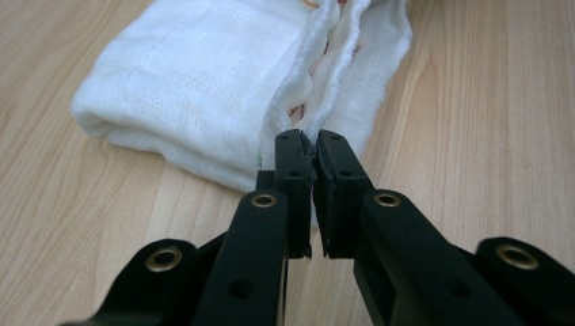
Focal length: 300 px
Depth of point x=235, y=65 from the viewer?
13.5 centimetres
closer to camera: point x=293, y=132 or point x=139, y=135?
point x=293, y=132
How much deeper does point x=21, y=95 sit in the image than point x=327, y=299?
6.1 centimetres
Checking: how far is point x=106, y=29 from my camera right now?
19.8 centimetres
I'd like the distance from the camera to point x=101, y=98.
12.8 centimetres
